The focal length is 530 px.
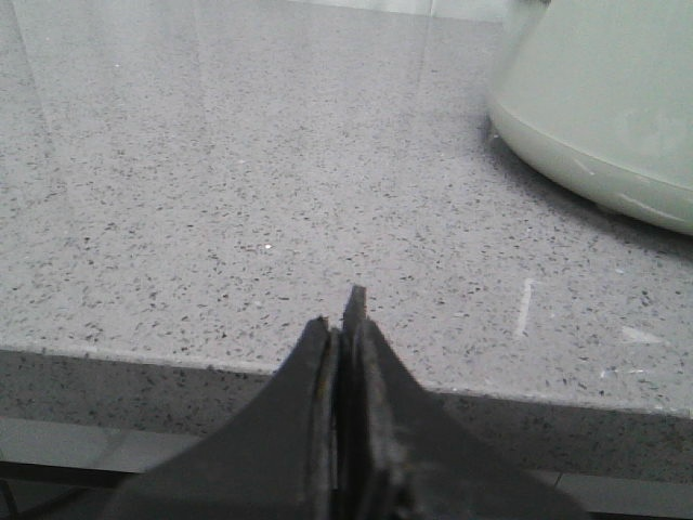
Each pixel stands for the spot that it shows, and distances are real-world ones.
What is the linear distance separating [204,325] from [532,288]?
0.440 ft

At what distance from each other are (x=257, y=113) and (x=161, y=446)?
237 mm

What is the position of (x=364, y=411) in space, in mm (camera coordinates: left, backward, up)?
(-3, -88, -29)

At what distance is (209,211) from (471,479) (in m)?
0.213

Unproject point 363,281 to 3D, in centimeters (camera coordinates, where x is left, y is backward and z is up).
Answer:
(-0.7, -22.0, -1.9)

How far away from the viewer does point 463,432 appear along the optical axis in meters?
0.074

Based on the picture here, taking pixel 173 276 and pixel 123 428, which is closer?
pixel 123 428

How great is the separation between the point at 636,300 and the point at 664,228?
57 mm

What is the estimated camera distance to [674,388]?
18.4 cm

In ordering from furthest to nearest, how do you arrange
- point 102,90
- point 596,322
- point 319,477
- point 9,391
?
point 102,90, point 596,322, point 9,391, point 319,477

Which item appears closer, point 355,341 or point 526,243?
point 355,341

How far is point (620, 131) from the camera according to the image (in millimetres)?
241

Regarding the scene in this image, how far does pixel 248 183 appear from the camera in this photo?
0.924 feet

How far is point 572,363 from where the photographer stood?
19.0 centimetres

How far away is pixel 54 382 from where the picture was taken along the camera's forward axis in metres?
0.181

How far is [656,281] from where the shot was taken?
0.237 m

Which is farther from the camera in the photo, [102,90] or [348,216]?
[102,90]

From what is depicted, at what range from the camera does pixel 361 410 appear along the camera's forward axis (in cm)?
9.2

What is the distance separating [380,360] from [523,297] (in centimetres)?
13.6

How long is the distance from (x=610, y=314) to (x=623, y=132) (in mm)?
84

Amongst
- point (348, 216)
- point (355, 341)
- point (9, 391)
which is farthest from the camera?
point (348, 216)

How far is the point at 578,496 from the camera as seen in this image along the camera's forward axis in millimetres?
195

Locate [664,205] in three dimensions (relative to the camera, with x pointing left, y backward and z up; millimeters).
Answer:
(-144, -243, 14)
